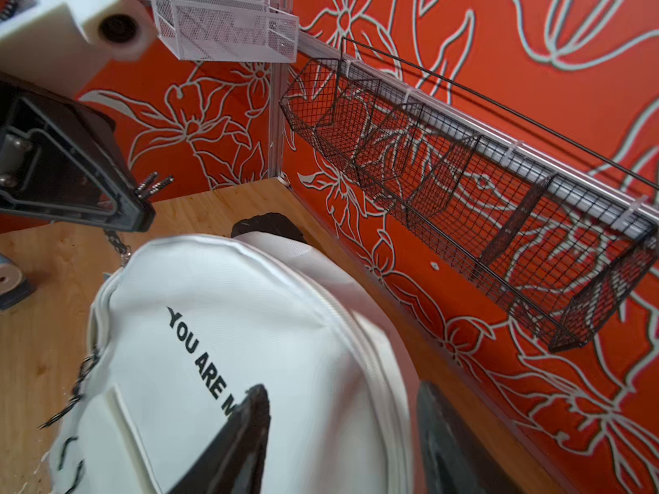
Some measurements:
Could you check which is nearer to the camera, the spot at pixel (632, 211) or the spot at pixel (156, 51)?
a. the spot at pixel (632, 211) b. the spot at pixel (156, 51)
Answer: a
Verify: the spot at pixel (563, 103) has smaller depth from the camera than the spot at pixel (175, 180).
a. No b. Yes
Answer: b
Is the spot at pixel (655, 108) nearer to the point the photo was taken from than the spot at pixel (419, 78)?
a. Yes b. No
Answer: a
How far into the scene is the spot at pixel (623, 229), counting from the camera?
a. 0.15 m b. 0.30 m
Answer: b
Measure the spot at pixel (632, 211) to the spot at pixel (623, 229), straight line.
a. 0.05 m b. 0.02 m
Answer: b
